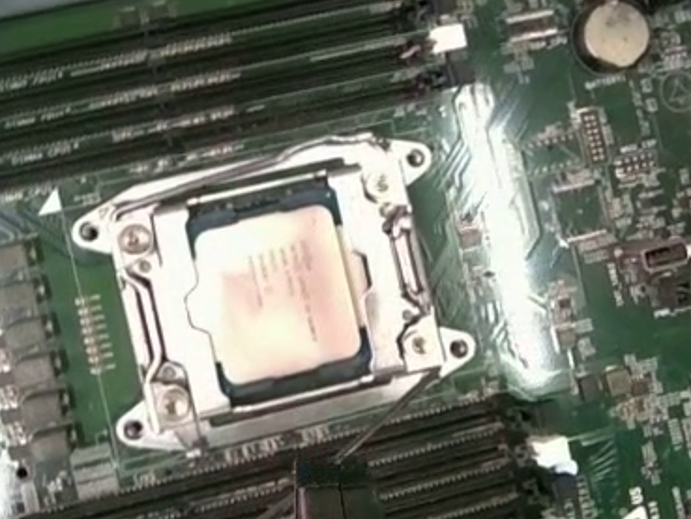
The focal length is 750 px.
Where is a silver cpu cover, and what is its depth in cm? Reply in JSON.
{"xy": [278, 302], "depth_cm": 20.2}
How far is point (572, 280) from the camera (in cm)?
21.8
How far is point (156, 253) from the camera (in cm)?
20.4
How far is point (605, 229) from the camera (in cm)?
21.9
